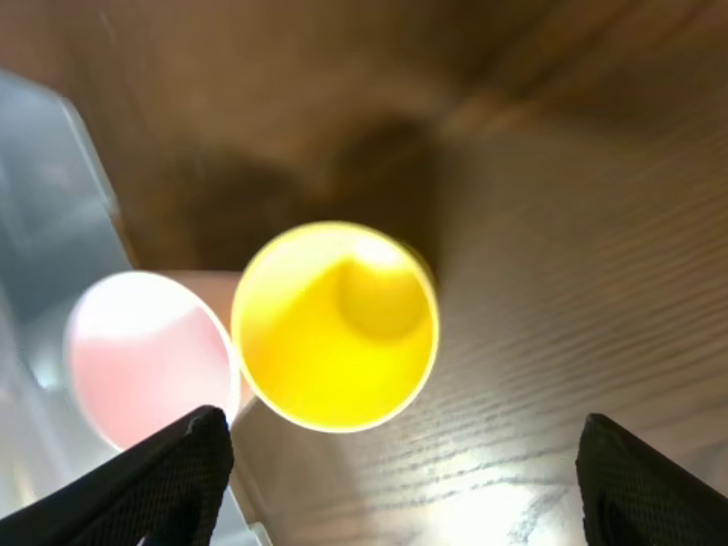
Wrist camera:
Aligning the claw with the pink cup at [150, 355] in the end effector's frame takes 11.5 cm to the left and 5.9 cm down.
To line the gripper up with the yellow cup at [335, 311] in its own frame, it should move 3.3 cm to the left and 5.5 cm down.
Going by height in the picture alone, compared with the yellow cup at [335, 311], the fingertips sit lower.
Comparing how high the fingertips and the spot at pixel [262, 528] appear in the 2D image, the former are higher.
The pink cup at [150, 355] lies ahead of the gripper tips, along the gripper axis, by 11.8 cm.
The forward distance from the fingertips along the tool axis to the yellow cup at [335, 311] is 15.4 cm.
